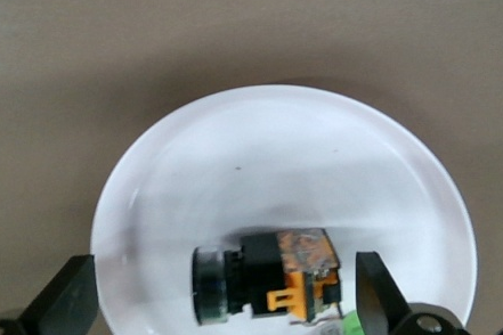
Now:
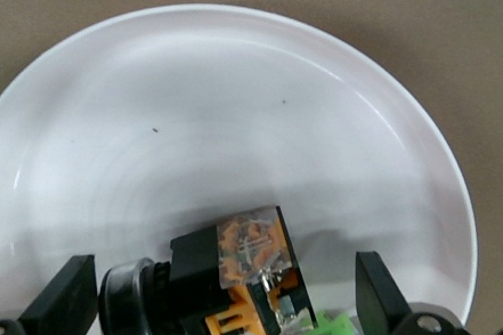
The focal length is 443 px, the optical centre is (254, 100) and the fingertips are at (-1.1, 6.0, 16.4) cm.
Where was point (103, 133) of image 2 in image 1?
[198, 168]
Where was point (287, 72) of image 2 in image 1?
[338, 130]
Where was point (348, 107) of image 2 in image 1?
[381, 155]
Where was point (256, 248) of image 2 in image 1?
[308, 252]
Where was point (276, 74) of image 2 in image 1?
[329, 131]
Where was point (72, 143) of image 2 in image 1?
[175, 173]
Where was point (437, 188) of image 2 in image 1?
[445, 213]
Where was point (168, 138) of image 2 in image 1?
[247, 174]
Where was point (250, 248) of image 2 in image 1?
[303, 252]
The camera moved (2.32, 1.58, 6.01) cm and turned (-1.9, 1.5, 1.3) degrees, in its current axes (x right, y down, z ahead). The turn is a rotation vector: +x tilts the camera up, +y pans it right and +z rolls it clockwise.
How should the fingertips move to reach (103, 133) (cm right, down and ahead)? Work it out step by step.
Same point in image 1: (198, 168)
Lens distortion: small
Corrected for the turn = (198, 168) rotated by (1.9, -1.5, -1.3) degrees = (188, 155)
Shift in x = 188 − 103 = 85 px
Pixels from centre = 188 − 254 = -66 px
Depth = (focal length × move right − pixels from centre × move ahead) ÷ shift = (443 × 2.32 − (-66) × 6.01) ÷ 85 = (1027.76 − (-396.66)) ÷ 85 = 1424.42 ÷ 85 = 16.8 cm
Right of the camera = (x − centre x) × depth ÷ focal length = (103 − 254) × 16.8 ÷ 443 = -5.7 cm
Down from the camera = (y − centre y) × depth ÷ focal length = (133 − 100) × 16.8 ÷ 443 = 1.3 cm
Offset = (right, down, depth) − fingertips = (-5.7, 1.3, 16.8) − (-1.1, 6.0, 16.4) = (-4.6, -4.7, 0.4) cm
Between the fingers? no
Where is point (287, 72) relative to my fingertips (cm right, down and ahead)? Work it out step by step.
Same point in image 1: (338, 130)
Lens distortion: small
Corrected for the turn = (338, 130) rotated by (1.9, -1.5, -1.3) degrees = (326, 113)
Shift in y = 113 − 72 = 41 px
Pixels from centre = 113 − 100 = 13 px
Depth = (focal length × move down − pixels from centre × move ahead) ÷ shift = (443 × 1.58 − 13 × 6.01) ÷ 41 = (699.94 − 78.13) ÷ 41 = 621.81 ÷ 41 = 15.2 cm
Right of the camera = (x − centre x) × depth ÷ focal length = (287 − 254) × 15.2 ÷ 443 = 1.1 cm
Down from the camera = (y − centre y) × depth ÷ focal length = (72 − 100) × 15.2 ÷ 443 = -1.0 cm
Offset = (right, down, depth) − fingertips = (1.1, -1.0, 15.2) − (-1.1, 6.0, 16.4) = (2.2, -7.0, -1.2) cm
Between the fingers? no
